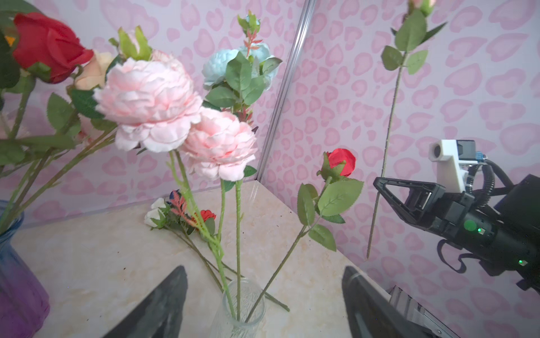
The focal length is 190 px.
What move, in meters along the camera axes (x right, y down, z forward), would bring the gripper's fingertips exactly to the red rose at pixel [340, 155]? (0.143, -0.073, 0.252)
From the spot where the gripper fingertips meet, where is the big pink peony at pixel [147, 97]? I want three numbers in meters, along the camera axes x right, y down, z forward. (-0.079, -0.097, 0.036)
